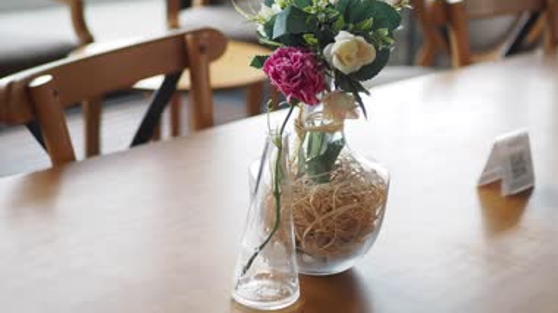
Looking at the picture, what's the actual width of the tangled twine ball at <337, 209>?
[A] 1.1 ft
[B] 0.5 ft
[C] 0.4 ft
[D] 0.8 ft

C

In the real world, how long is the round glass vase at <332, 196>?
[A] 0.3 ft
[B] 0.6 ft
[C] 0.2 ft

B

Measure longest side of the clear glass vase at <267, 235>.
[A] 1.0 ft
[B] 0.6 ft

B

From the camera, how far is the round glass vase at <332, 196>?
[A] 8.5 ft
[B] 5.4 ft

B

